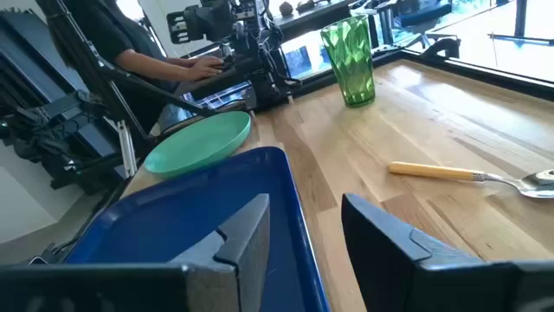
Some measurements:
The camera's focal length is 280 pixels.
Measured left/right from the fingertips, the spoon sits 23.9 cm to the right.
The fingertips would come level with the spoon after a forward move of 15.1 cm.
